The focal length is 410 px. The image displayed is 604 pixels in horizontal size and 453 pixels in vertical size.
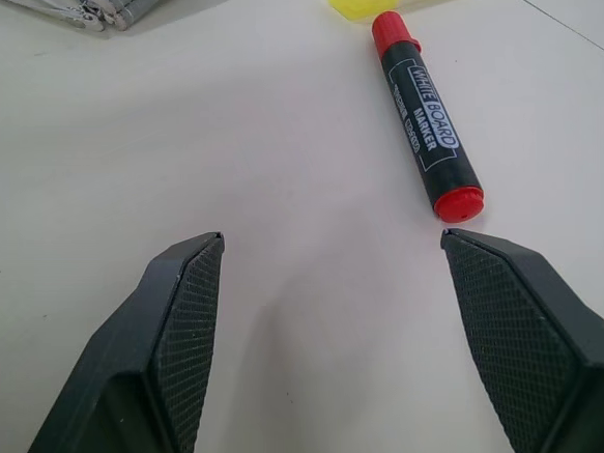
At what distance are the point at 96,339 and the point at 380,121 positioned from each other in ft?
0.49

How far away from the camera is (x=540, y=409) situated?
0.06 metres

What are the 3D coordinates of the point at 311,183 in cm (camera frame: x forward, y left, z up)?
(15.2, -0.3, 1.6)

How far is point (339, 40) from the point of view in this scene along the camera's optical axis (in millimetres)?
211

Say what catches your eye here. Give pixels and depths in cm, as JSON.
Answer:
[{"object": "marker", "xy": [427, 131], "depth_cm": 16.0}]

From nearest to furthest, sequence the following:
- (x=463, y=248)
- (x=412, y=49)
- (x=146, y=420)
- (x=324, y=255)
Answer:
(x=146, y=420) < (x=463, y=248) < (x=324, y=255) < (x=412, y=49)

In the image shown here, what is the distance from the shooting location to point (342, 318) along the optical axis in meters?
0.12

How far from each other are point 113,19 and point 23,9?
0.04 metres

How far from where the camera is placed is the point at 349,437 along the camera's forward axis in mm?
104

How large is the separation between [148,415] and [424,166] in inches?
5.10

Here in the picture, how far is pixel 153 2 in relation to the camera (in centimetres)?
19.8

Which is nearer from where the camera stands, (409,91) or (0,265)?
(0,265)

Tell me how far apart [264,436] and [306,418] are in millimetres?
12

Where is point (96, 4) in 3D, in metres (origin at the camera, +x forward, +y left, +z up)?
(0.186, 0.096, 0.104)

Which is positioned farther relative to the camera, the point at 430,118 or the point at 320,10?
the point at 320,10

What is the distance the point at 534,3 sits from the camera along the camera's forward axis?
260 millimetres

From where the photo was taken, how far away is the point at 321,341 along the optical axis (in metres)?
0.12

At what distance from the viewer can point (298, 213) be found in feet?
0.47
